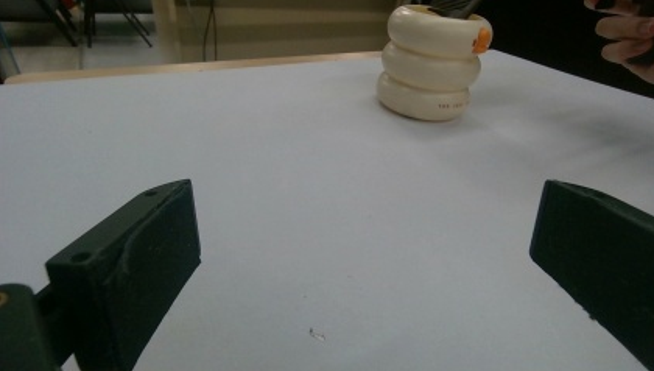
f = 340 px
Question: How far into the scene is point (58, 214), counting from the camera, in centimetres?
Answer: 19.2 cm.

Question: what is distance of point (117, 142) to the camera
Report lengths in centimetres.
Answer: 26.2 cm.

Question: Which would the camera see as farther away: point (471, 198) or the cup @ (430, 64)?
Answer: The cup @ (430, 64).

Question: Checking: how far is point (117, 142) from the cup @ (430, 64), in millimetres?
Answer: 281 mm.

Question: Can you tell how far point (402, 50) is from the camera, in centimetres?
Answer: 33.3 cm.

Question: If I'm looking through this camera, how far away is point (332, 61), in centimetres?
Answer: 50.6 cm.

